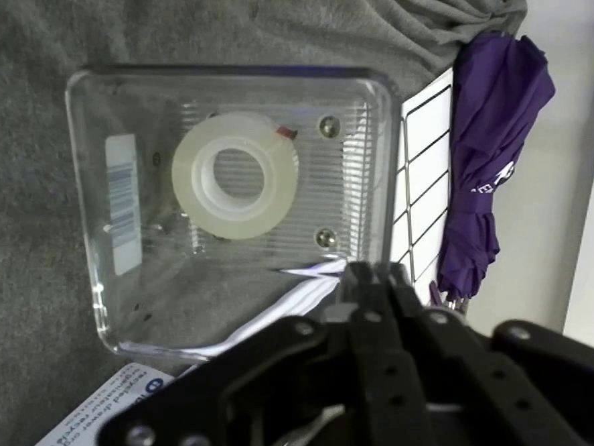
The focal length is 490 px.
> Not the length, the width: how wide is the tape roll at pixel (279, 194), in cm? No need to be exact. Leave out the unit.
6
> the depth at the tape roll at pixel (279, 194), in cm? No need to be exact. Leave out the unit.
24
